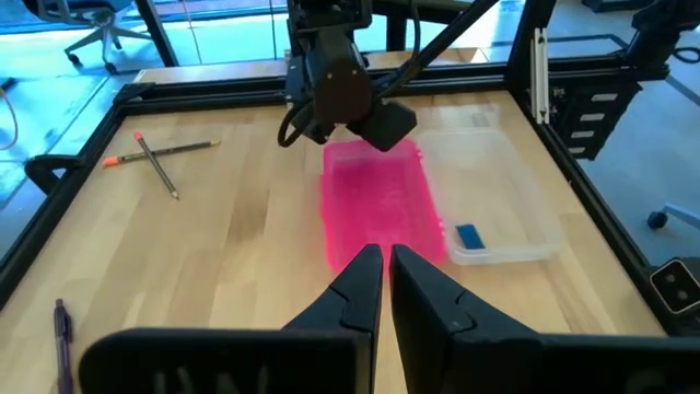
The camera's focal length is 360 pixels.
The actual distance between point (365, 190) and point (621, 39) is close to three hundred six centimetres.
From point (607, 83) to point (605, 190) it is one hundred seventeen centimetres.
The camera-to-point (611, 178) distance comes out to one hundred sixty-five centimetres.
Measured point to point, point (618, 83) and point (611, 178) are one hundred twenty-four centimetres apart.
